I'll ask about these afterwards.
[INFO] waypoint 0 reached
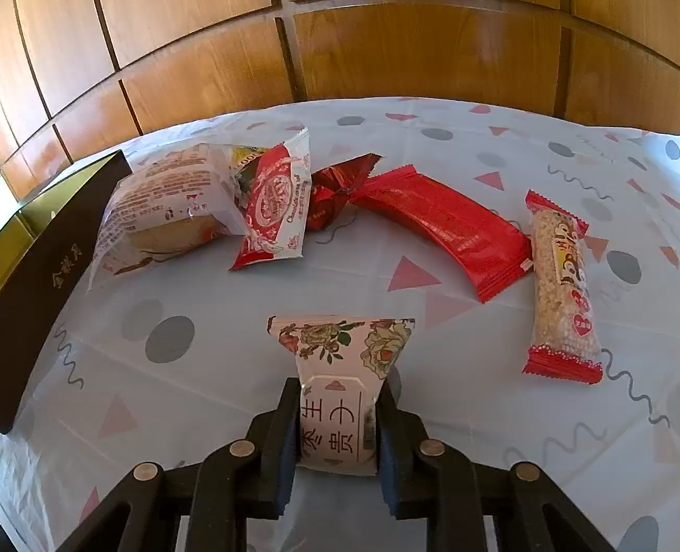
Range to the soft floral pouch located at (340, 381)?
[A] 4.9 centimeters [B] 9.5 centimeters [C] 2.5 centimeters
B
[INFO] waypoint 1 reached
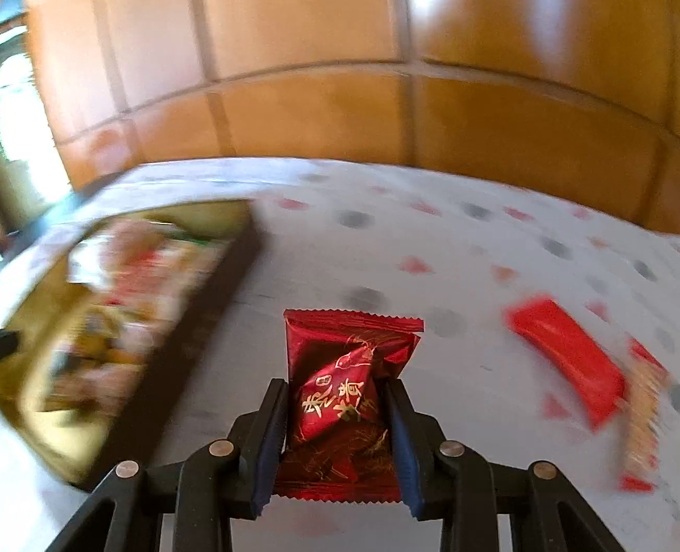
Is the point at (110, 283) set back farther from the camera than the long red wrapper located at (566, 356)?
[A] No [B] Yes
B
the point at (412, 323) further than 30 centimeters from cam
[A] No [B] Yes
A
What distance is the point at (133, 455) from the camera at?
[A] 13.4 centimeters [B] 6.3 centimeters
A
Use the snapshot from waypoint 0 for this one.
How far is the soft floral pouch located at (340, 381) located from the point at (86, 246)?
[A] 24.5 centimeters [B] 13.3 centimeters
A
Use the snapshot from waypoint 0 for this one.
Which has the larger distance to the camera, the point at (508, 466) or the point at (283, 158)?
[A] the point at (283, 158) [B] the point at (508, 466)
A
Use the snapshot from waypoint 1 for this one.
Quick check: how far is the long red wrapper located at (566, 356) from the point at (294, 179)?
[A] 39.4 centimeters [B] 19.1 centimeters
A
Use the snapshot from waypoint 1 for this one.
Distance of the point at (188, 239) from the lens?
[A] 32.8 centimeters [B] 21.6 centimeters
A
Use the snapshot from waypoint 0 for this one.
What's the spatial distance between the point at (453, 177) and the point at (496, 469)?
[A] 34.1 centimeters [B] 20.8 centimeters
B
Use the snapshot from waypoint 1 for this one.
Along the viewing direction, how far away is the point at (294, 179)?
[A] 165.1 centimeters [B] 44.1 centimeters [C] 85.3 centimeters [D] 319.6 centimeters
B
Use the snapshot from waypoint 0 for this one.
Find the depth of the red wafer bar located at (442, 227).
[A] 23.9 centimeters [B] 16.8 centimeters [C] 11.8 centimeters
B
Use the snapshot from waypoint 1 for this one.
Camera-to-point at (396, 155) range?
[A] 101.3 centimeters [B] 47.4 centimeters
B
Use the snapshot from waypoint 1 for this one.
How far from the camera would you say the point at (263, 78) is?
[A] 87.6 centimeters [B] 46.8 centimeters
B
